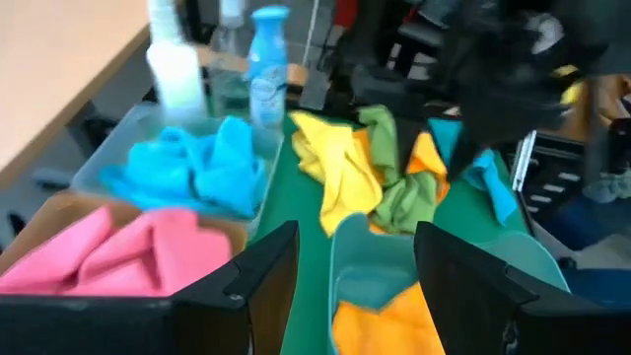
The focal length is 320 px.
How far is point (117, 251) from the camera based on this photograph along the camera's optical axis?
1.138ft

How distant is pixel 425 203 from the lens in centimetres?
50.7

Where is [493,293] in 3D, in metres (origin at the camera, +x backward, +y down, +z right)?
(-0.061, 0.022, 0.034)

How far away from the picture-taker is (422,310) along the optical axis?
396 millimetres

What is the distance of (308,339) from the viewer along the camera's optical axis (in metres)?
0.400

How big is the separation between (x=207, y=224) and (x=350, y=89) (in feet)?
1.261

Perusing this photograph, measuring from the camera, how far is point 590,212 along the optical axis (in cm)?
98.4

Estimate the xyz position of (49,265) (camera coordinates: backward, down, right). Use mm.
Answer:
(-350, 94, -298)

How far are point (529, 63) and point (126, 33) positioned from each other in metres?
0.843

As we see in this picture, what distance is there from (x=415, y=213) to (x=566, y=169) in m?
0.439

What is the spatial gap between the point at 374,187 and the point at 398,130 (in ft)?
0.761

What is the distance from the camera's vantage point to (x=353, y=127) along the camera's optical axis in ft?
2.190

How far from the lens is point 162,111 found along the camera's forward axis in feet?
1.791

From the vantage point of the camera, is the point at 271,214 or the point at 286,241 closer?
the point at 286,241

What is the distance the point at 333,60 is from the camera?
2.034 ft

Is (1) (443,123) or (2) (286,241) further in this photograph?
(1) (443,123)

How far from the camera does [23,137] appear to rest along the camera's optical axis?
0.516 meters

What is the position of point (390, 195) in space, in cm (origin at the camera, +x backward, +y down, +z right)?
(-51.4, 2.4, 11.6)

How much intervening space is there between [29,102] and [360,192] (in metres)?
0.610

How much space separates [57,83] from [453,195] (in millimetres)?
782

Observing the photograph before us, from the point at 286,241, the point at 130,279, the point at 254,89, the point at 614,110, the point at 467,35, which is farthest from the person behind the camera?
the point at 614,110

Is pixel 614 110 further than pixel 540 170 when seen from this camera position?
Yes

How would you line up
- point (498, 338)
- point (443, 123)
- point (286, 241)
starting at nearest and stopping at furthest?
1. point (498, 338)
2. point (286, 241)
3. point (443, 123)
